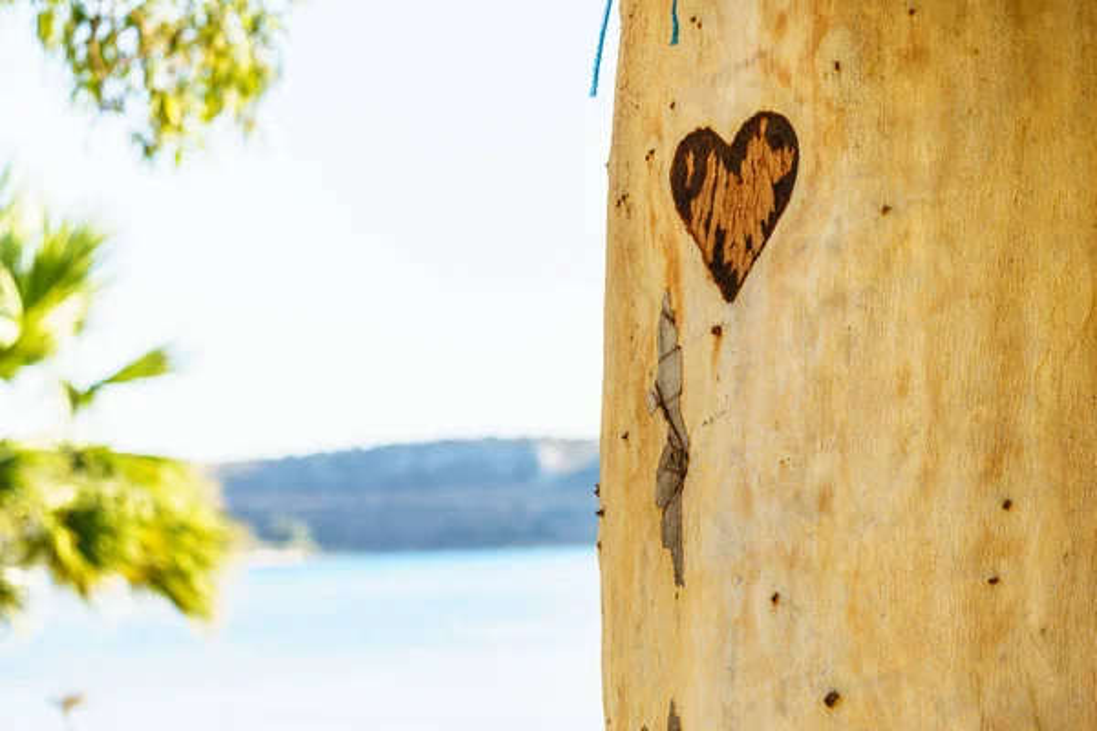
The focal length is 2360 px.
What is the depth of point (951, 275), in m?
1.528
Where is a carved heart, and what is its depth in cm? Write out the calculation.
Pixel: (735, 192)
Edge pixels: (721, 293), (759, 112)
Apparent size = √((759 - 721)² + (293 - 112)²) = 185 px
Physical size ≈ 12.5 cm
Depth = focal length · physical size / apparent size = 2360 · 12.5 / 185 = 159.5 cm
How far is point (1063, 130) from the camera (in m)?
1.557
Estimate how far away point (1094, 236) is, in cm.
155.0
